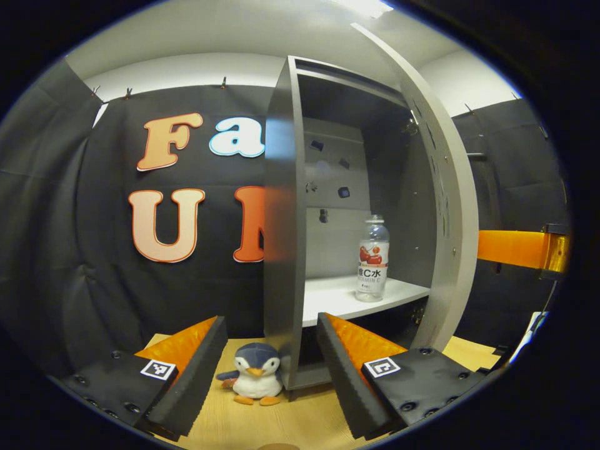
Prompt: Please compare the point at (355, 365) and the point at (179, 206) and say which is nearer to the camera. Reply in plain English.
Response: The point at (355, 365) is nearer the lens.

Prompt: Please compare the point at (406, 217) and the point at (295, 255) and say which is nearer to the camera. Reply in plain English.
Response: The point at (295, 255) is nearer the lens.

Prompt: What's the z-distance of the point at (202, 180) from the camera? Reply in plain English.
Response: The point at (202, 180) sits about 64.1 centimetres away.

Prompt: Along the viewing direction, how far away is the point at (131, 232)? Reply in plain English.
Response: Roughly 54.7 centimetres.

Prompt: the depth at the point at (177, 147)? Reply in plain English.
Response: Maybe 61.0 centimetres.

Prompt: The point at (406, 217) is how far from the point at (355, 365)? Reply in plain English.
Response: Close to 55.9 centimetres.

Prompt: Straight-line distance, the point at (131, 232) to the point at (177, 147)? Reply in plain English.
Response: Around 41.8 centimetres, point to point.

